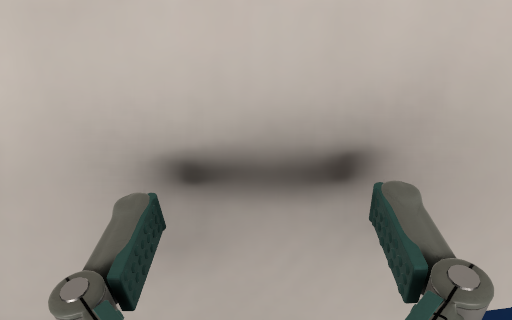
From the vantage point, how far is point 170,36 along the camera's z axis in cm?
11.1

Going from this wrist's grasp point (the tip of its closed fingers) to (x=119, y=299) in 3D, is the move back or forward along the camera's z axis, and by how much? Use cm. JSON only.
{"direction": "back", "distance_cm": 2.5}

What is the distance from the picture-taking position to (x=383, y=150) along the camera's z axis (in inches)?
5.24

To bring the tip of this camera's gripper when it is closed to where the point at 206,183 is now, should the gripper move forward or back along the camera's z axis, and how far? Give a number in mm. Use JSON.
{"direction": "forward", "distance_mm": 24}

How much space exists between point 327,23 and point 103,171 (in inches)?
3.96

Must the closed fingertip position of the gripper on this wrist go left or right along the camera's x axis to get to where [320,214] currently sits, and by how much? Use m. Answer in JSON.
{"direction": "right", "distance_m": 0.025}

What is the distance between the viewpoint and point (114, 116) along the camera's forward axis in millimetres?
127

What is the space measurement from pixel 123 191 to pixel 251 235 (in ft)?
0.193

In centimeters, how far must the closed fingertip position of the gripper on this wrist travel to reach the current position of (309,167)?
2.9

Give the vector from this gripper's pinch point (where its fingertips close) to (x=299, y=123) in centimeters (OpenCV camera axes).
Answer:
(1.3, -2.8, 0.8)

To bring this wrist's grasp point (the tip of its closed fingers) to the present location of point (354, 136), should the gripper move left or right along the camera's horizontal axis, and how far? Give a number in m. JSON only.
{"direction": "right", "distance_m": 0.033}

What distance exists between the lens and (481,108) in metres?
0.123

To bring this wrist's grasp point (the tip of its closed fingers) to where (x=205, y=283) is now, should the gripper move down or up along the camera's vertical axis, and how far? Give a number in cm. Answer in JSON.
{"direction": "down", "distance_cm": 4.9}

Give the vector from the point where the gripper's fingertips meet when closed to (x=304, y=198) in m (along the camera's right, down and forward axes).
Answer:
(0.017, 0.001, 0.028)

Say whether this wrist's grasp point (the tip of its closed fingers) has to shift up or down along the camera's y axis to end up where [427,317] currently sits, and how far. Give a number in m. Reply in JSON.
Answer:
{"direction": "down", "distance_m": 0.019}

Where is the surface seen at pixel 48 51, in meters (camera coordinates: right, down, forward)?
(-0.067, -0.035, 0.114)

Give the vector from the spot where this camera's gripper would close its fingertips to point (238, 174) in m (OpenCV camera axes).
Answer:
(-0.010, -0.009, 0.022)

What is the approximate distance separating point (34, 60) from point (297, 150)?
0.095m

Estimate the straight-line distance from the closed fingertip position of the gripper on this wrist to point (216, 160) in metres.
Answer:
0.029

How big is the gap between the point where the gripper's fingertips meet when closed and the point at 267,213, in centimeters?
3.4
